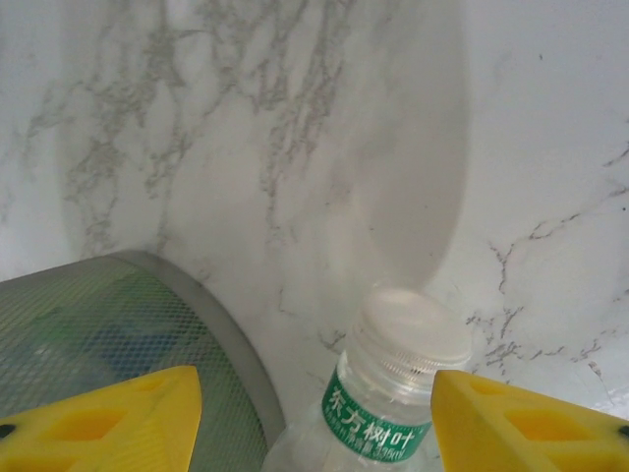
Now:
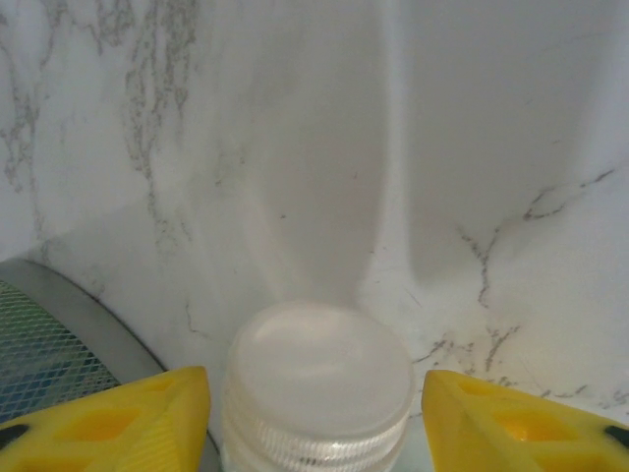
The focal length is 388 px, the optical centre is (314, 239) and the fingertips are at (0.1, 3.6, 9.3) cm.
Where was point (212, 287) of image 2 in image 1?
[306, 277]
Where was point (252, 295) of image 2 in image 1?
[338, 285]
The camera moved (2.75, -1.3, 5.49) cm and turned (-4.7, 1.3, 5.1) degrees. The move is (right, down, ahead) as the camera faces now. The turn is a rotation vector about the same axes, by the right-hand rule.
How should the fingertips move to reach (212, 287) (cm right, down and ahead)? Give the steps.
In image 1: (306, 277)
Lens distortion: small
Without the rotation = (306, 277) rotated by (4.7, -1.3, -5.1) degrees = (299, 246)
Shift in x = 299 − 212 = 87 px
Pixels from centre = 299 − 314 = -15 px
Depth = (focal length × move right − pixels from centre × move ahead) ÷ shift = (388 × 2.75 − (-15) × 5.49) ÷ 87 = (1067 − (-82.35)) ÷ 87 = 1149.35 ÷ 87 = 13.2 cm
Right of the camera = (x − centre x) × depth ÷ focal length = (212 − 314) × 13.2 ÷ 388 = -3.5 cm
Down from the camera = (y − centre y) × depth ÷ focal length = (287 − 239) × 13.2 ÷ 388 = 1.6 cm
From the fingertips = (right, down, depth) − fingertips = (-3.5, 1.6, 13.2) − (0.1, 3.6, 9.3) = (-3.6, -2.0, 3.9) cm
Is that point where the fingertips would close? no
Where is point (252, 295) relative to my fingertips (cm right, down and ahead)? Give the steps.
In image 1: (338, 285)
Lens distortion: small
Without the rotation = (338, 285) rotated by (4.7, -1.3, -5.1) degrees = (332, 251)
Shift in x = 332 − 252 = 80 px
Pixels from centre = 332 − 314 = 18 px
Depth = (focal length × move right − pixels from centre × move ahead) ÷ shift = (388 × 2.75 − 18 × 5.49) ÷ 80 = (1067 − 98.82) ÷ 80 = 968.18 ÷ 80 = 12.1 cm
Right of the camera = (x − centre x) × depth ÷ focal length = (252 − 314) × 12.1 ÷ 388 = -1.9 cm
Down from the camera = (y − centre y) × depth ÷ focal length = (295 − 239) × 12.1 ÷ 388 = 1.7 cm
From the fingertips = (right, down, depth) − fingertips = (-1.9, 1.7, 12.1) − (0.1, 3.6, 9.3) = (-2.0, -1.9, 2.8) cm
Is that point where the fingertips would close? no
